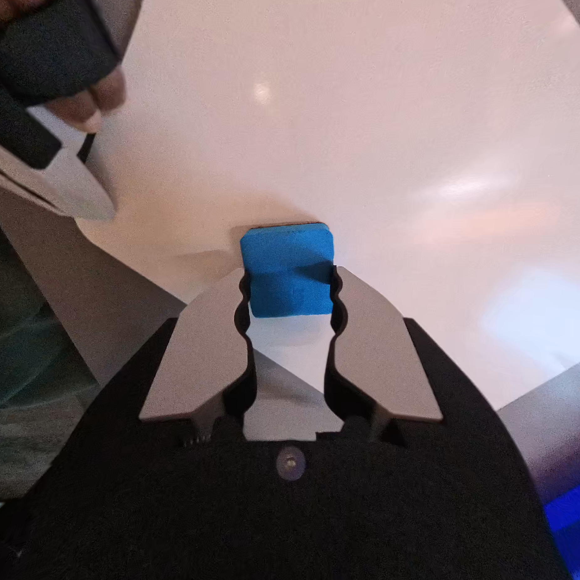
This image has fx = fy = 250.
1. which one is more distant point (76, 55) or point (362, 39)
point (362, 39)
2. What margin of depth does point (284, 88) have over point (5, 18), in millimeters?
51
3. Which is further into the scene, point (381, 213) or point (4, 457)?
point (4, 457)
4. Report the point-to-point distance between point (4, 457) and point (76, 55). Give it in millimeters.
2463
